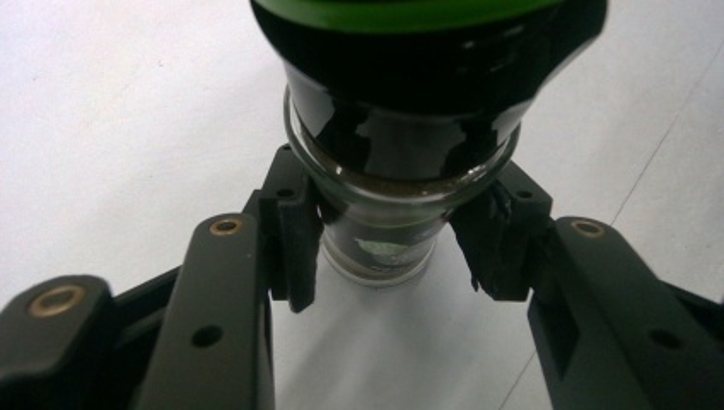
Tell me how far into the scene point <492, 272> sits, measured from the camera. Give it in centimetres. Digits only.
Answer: 7.7
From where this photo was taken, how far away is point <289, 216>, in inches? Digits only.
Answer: 2.8
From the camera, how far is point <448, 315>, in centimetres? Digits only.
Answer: 12.6
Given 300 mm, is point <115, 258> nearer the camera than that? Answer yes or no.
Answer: Yes.
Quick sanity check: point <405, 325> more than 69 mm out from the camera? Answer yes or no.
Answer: Yes.
